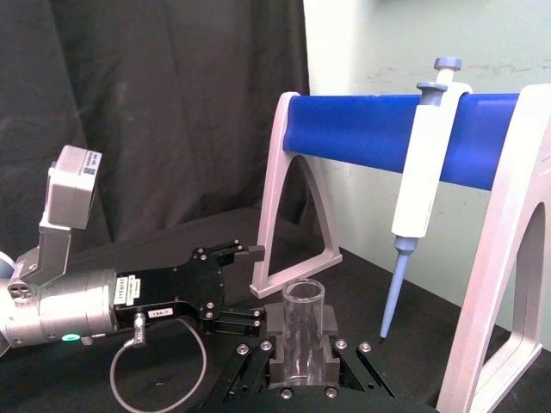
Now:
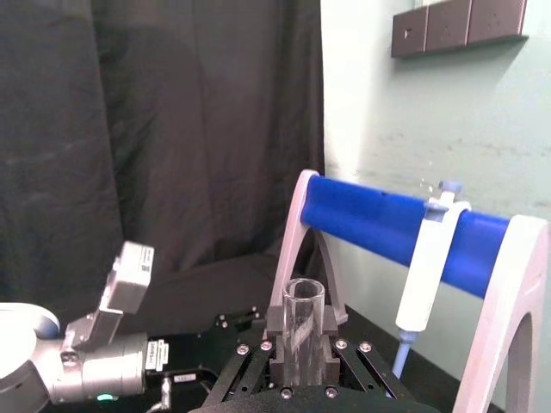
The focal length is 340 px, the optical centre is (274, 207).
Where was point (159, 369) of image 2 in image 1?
[130, 303]
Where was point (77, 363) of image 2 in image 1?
[31, 299]
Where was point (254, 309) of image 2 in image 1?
[236, 242]
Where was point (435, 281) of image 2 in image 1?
[434, 178]
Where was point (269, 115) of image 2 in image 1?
[248, 55]
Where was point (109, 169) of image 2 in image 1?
[76, 118]
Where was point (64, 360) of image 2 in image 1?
[14, 296]
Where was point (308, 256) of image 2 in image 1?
[301, 209]
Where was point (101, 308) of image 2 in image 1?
[42, 224]
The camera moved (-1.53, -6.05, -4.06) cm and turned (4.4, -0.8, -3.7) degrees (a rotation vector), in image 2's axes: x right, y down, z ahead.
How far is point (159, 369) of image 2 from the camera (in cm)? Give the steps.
In image 1: (130, 303)
Lens distortion: small
With the camera's turn undone = (130, 303) rotated by (-4.4, 0.8, 3.7) degrees = (125, 322)
Disparity in y = 322 - 369 = -47 px
Pixels from centre = 322 - 207 = 115 px
Depth = (focal length · move down - pixels from centre · move ahead) / disparity = (340 · (-6.05) - 115 · (-4.06)) / (-47) = (-2057 - (-466.9)) / (-47) = -1590.1 / (-47) = 33.8 cm
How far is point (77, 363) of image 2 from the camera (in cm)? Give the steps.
In image 1: (31, 299)
Lens distortion: small
With the camera's turn undone = (31, 299) rotated by (-4.4, 0.8, 3.7) degrees = (26, 310)
Disparity in y = 310 - 363 = -53 px
Pixels from centre = 310 - 207 = 103 px
Depth = (focal length · move down - pixels from centre · move ahead) / disparity = (340 · (-6.05) - 103 · (-4.06)) / (-53) = (-2057 - (-418.18)) / (-53) = -1638.82 / (-53) = 30.9 cm
